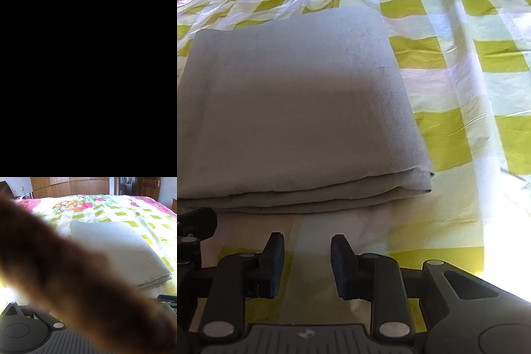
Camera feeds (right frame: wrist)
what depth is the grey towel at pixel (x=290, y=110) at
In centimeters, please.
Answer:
21.4 cm
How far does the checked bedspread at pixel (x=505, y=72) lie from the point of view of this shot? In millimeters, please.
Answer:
244 mm
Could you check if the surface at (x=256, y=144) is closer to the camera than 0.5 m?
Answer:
yep
